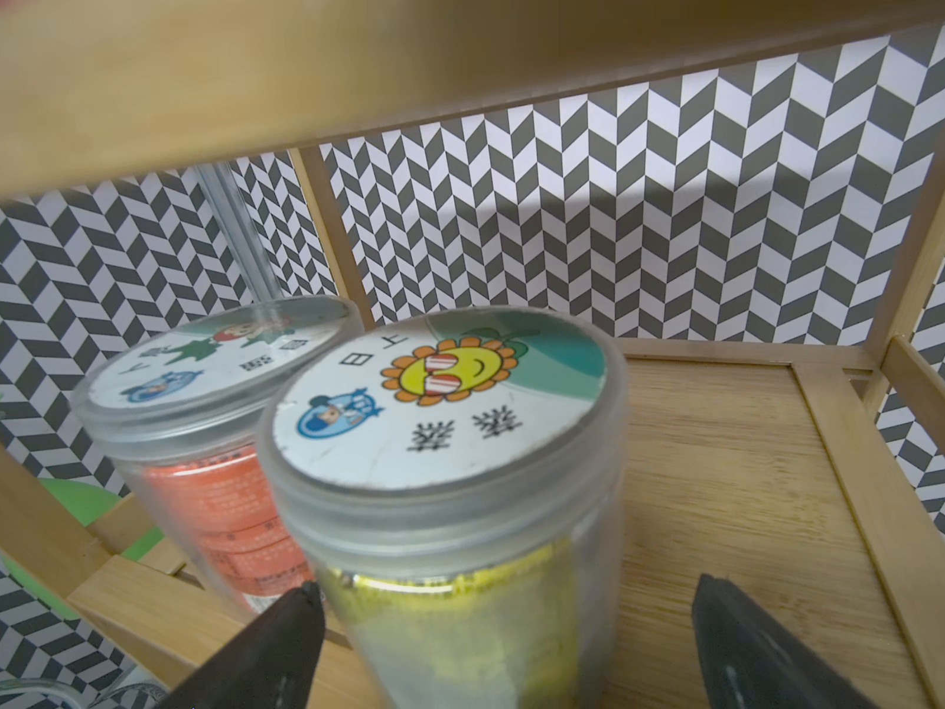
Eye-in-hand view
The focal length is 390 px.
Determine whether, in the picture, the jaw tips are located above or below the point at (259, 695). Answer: above
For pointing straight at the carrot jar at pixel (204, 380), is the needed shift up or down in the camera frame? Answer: up
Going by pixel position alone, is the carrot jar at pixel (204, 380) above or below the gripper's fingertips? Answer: above
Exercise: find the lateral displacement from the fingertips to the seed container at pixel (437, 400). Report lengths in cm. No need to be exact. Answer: 1cm left
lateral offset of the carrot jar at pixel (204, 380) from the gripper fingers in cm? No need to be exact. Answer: 8cm left
